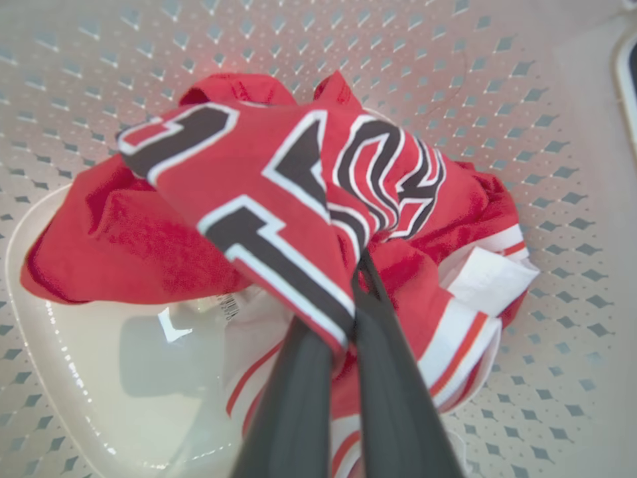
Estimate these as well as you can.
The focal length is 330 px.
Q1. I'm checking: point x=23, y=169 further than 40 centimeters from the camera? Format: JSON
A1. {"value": false}

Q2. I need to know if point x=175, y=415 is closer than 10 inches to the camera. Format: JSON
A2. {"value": true}

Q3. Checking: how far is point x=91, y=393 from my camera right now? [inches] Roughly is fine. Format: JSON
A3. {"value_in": 7}

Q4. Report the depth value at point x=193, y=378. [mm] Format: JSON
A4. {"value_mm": 196}

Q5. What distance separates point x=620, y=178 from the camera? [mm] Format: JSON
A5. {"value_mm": 105}

